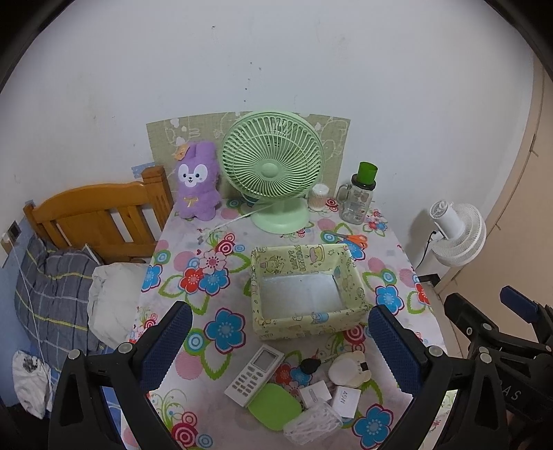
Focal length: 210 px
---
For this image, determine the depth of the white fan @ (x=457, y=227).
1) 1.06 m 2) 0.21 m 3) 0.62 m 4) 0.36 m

3

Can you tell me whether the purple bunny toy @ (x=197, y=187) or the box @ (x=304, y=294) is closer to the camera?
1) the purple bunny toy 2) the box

2

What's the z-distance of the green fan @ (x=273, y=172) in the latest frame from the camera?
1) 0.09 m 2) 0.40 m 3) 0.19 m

2

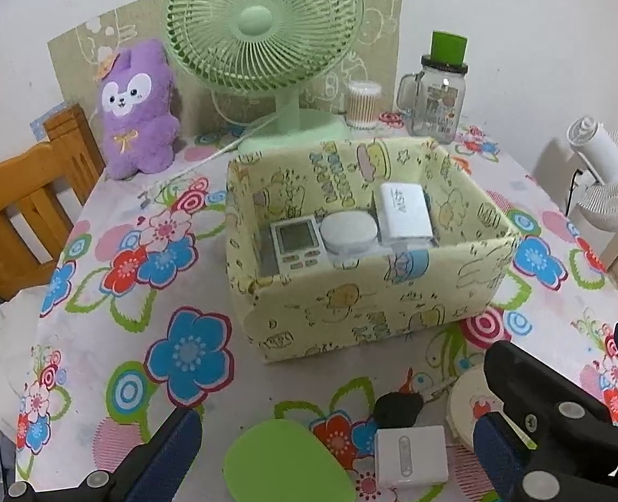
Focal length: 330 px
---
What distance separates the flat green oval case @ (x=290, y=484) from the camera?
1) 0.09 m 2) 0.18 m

2

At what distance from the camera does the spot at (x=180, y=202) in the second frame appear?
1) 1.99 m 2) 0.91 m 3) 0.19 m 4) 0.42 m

4

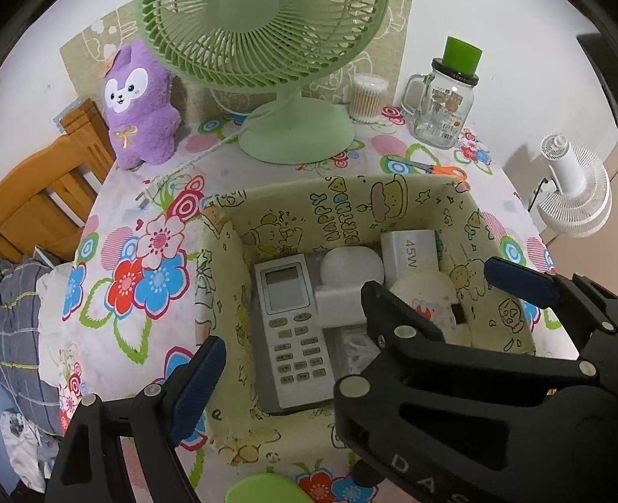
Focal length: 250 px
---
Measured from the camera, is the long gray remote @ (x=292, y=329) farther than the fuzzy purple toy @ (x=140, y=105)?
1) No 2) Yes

1

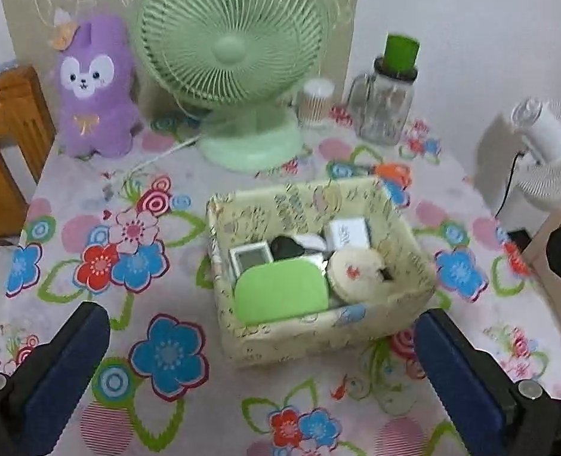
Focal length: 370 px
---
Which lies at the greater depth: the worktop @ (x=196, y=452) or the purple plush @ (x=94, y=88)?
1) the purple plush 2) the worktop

1

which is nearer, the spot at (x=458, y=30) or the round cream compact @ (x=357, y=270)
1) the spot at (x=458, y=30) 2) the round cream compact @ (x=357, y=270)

2

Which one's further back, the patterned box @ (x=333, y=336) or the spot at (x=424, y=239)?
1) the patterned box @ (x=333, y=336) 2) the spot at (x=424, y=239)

2

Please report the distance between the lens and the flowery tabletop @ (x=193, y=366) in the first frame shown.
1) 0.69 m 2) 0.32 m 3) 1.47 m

2

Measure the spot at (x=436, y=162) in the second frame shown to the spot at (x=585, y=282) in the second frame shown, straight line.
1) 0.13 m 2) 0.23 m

2

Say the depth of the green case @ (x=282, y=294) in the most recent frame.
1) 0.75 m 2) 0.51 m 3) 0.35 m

3

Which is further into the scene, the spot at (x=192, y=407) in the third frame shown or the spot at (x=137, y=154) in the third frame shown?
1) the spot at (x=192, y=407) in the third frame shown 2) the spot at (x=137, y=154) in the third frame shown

2

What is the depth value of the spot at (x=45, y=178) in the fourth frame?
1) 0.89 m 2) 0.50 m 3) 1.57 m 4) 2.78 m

2

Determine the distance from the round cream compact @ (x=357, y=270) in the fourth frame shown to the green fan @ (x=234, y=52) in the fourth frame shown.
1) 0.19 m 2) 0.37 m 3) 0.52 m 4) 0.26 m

4

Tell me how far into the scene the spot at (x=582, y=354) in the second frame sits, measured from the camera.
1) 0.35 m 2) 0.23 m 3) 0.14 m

2

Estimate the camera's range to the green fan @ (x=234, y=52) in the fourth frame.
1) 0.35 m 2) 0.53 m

1

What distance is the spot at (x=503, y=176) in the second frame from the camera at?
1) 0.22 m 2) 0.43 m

2

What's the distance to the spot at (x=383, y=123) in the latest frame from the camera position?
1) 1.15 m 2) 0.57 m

2

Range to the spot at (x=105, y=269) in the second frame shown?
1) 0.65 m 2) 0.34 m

2

